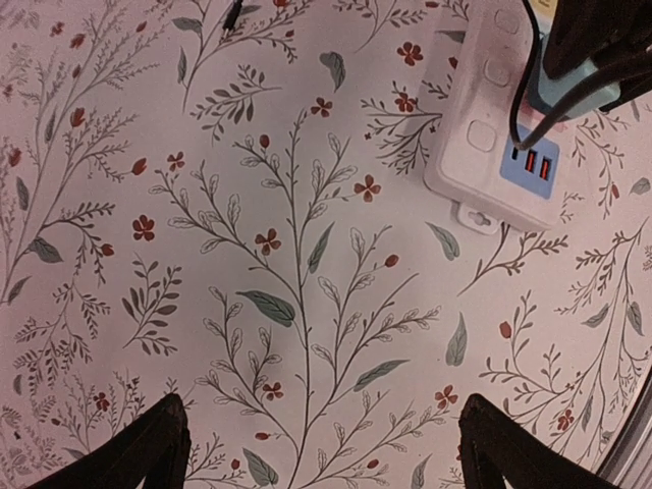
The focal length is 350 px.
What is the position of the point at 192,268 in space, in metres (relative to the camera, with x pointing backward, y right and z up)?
(-0.191, -0.076, -0.017)

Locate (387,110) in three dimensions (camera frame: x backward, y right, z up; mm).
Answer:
(-191, 38, 75)

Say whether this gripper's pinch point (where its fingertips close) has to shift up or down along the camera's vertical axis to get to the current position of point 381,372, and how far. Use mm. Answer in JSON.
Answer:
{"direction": "down", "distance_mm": 23}

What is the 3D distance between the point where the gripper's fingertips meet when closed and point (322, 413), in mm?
107

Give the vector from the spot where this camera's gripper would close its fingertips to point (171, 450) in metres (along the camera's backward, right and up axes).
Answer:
(0.013, -0.043, -0.008)

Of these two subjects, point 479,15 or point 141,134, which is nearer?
point 479,15

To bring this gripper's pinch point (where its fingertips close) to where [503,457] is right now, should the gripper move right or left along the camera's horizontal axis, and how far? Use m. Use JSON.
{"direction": "right", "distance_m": 0.044}

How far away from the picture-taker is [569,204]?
0.187m

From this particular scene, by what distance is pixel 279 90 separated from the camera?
19.3cm

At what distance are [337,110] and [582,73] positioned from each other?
0.432 ft

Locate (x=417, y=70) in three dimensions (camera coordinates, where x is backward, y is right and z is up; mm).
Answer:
(-192, 58, 104)

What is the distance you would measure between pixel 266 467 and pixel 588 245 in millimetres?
256

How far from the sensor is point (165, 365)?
7.49 inches

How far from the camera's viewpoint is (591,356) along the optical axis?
18.3 cm

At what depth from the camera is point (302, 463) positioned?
0.187m

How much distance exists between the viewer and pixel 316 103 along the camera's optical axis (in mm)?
192

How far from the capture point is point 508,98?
160mm

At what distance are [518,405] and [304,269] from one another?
0.165 m

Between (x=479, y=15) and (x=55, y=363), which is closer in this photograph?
(x=479, y=15)

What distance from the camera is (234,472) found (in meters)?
0.187

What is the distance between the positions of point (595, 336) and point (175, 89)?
32.8cm

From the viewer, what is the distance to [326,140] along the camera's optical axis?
0.629 ft

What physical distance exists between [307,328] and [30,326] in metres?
0.215

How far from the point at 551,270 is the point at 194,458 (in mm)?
262
